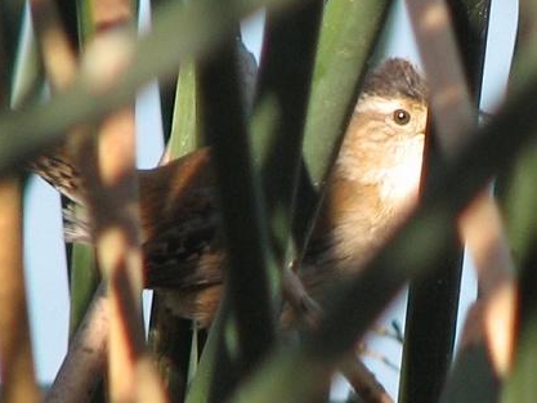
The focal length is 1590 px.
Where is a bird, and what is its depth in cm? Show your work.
Pixel: (339, 220)
Edges: (72, 240), (420, 155)
Size in the image = √((420 - 72)² + (240 - 155)²) = 358 px
Real size ≈ 8.6 cm
Depth = focal length · real size / size in the image = 1590 · 8.6 / 358 = 38.2 cm
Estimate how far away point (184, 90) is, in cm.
29.6
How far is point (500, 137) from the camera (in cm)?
18.2
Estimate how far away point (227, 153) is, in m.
0.22
